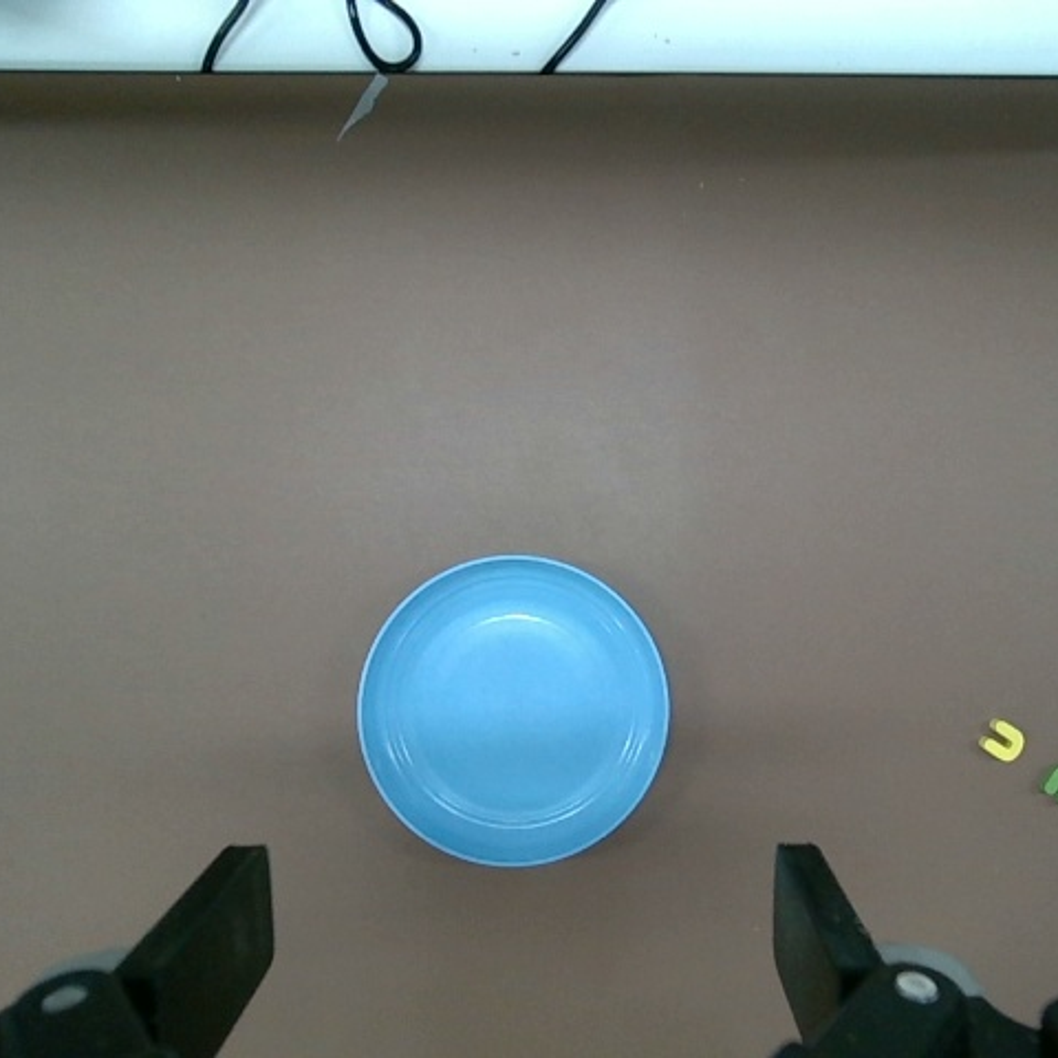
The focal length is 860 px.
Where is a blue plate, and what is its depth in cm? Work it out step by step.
Position in the image: (512, 695)
Opposite edges: (404, 821), (622, 602)
Size in the image = sqrt((622 - 404)**2 + (821 - 602)**2) = 309 px
True size ~ 19.7 cm
Depth = focal length * true size / size in the image = 860 * 19.7 / 309 = 54.8 cm
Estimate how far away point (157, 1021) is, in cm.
11.2
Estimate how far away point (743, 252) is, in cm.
58.1
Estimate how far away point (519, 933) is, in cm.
56.2
